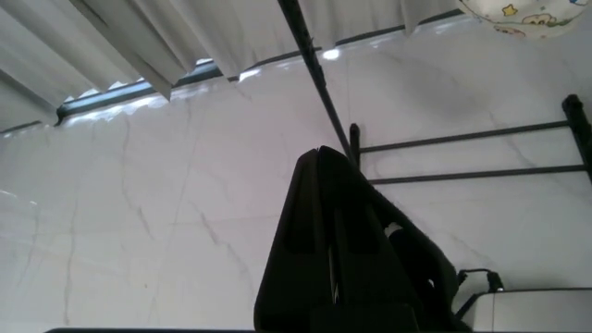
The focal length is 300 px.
Prompt: What's the distance to the spot at pixel (x=183, y=320) from the camera position?
Response: 1.10 metres

Prompt: Depth-wise, the spot at pixel (x=28, y=129) or the spot at pixel (x=548, y=134): which comes first?
Response: The spot at pixel (x=548, y=134)

Prompt: Tell me how far into the scene the spot at pixel (x=30, y=132) sits, measured from the camera.
Response: 2.19 metres

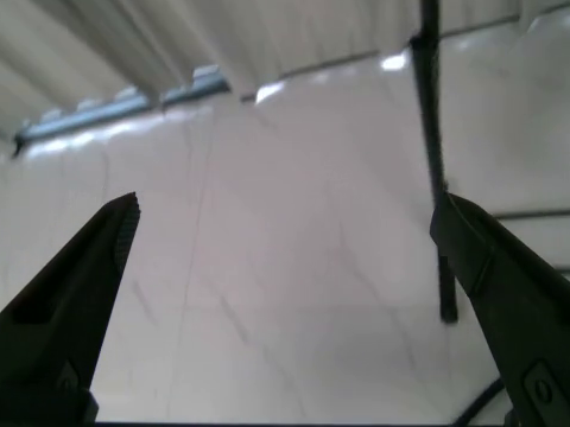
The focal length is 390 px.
Prompt: What's the distance to the spot at pixel (x=162, y=216) from the camera position?
Response: 1.47 metres

Prompt: Depth-wise, the spot at pixel (x=239, y=50) or the spot at pixel (x=190, y=388): which comes first?
Response: The spot at pixel (x=190, y=388)

Prompt: Tell me how far into the scene the spot at pixel (x=278, y=370) sits, measured from the camera.
Response: 1.09 metres

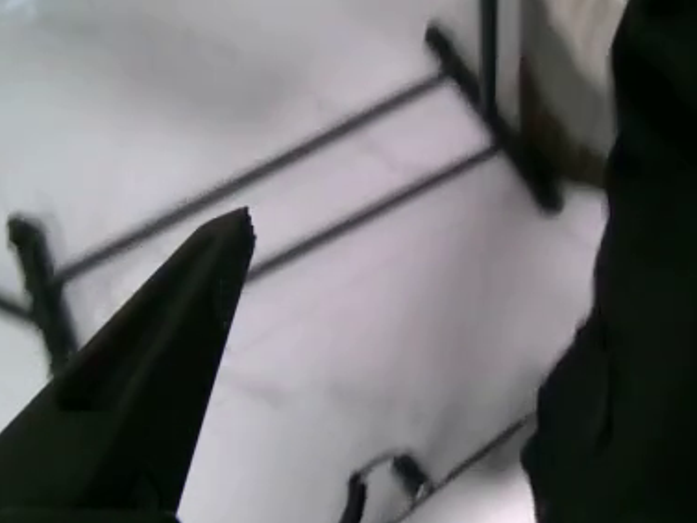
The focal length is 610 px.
Prompt: What's the distance to the spot at pixel (x=374, y=115) from the camera position?
Response: 0.99 metres

Prompt: Tell me how far into the scene the spot at pixel (x=372, y=448) sits, measured from the camera.
Response: 0.78 metres

